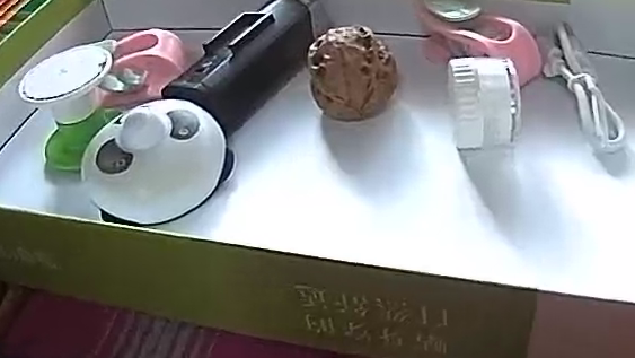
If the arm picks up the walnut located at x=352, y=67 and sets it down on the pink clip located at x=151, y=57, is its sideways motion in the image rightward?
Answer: no
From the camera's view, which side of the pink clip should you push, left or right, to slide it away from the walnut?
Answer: right
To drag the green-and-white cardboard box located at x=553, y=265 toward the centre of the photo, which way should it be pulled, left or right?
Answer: left
